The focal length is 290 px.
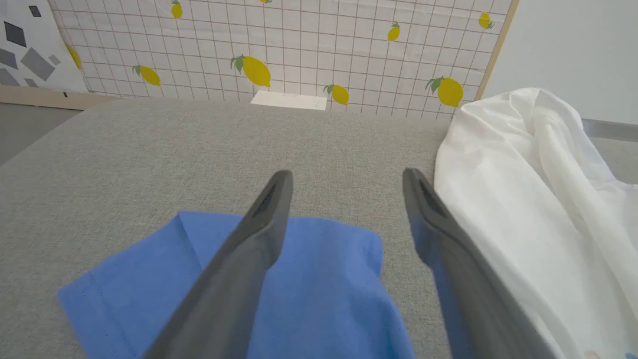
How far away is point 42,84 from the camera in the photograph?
0.982 meters

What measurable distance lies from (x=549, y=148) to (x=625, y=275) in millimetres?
127

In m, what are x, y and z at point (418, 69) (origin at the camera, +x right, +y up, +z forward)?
(0.293, 0.324, 0.822)

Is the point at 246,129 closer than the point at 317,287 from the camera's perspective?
No

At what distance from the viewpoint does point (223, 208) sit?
0.249 metres

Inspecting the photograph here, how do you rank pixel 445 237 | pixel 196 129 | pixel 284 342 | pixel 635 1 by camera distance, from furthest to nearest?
pixel 635 1 → pixel 196 129 → pixel 284 342 → pixel 445 237

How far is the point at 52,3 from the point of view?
0.792m

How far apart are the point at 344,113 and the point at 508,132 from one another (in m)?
0.199

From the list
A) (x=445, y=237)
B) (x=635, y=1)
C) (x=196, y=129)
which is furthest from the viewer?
(x=635, y=1)

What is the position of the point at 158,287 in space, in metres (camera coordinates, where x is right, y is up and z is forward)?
(-0.103, -0.069, 0.195)

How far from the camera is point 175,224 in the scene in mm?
233

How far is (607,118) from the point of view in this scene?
3.420 feet

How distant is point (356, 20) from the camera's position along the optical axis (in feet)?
2.467

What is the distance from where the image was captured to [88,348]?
16.9 cm

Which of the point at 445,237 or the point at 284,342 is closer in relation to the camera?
the point at 445,237

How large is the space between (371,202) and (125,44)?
96.8cm

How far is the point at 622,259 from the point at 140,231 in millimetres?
368

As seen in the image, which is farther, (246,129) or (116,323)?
(246,129)

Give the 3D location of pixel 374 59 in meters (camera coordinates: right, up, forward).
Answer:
(0.160, 0.351, 0.817)

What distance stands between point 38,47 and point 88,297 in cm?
112.2

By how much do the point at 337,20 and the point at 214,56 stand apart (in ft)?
1.255

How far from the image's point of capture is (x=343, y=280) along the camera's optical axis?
0.644ft

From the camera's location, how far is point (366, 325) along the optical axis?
177 millimetres
